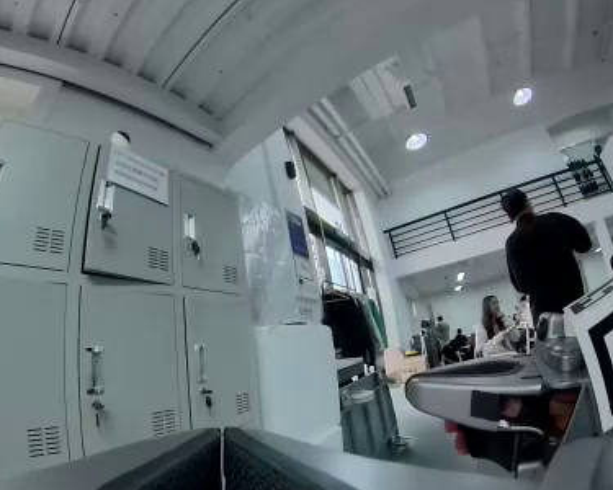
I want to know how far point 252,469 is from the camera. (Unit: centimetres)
Point 252,469 sits about 6.6 centimetres away.

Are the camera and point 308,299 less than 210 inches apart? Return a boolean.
True

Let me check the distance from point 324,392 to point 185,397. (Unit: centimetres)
It comes to 71.5 centimetres.

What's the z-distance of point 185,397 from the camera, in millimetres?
519 millimetres from the camera.

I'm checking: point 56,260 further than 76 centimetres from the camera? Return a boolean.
False

